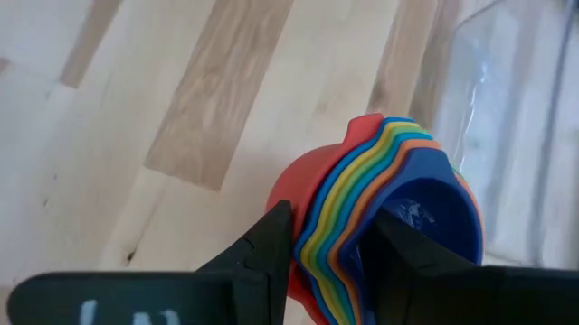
- measured depth of the spot at pixel (175, 78): 17 cm
- measured depth of the spot at pixel (170, 230): 17 cm
- measured depth of the spot at pixel (406, 238): 7 cm
- measured depth of the spot at pixel (215, 13): 18 cm
- measured depth of the spot at pixel (320, 190): 10 cm
- measured depth of the spot at pixel (169, 18): 17 cm
- the spot at pixel (169, 18)–the spot at pixel (215, 13) distance: 3 cm
